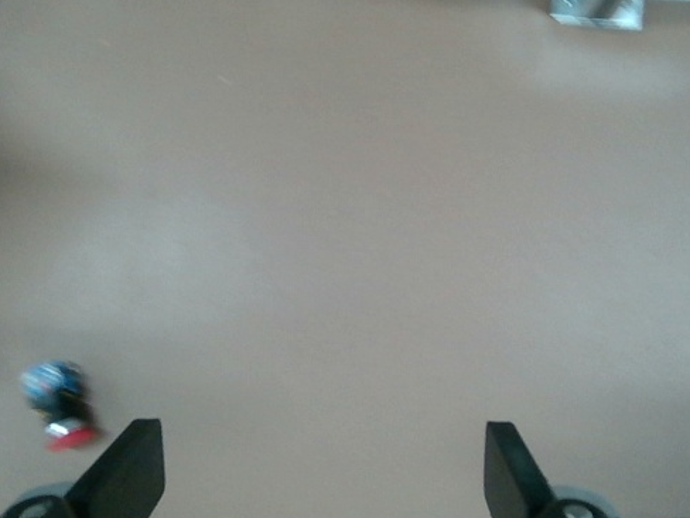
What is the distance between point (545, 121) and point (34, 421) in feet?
1.864

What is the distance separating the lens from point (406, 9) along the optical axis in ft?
1.779

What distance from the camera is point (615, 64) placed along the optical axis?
0.515 m

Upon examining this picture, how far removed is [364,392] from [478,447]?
11.3cm

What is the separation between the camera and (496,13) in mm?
532

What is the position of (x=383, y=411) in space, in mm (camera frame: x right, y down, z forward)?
(36, 138, 503)

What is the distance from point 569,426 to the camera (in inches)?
19.11

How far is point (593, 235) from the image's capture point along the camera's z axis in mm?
501

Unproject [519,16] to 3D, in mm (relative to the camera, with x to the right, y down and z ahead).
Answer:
(173, -240, 529)

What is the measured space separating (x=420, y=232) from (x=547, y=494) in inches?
16.09

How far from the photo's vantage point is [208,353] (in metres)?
0.524

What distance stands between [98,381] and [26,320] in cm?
9.7

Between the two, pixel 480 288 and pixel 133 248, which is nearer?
pixel 480 288

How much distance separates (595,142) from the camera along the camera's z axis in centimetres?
50.9

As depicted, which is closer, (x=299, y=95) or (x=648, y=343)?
(x=648, y=343)

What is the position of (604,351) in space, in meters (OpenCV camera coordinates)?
(0.234, 0.084, 0.489)

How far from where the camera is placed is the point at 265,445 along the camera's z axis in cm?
51.0

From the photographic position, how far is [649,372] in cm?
48.3

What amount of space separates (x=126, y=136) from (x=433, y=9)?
1.100 ft

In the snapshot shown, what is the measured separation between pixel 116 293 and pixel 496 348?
367mm
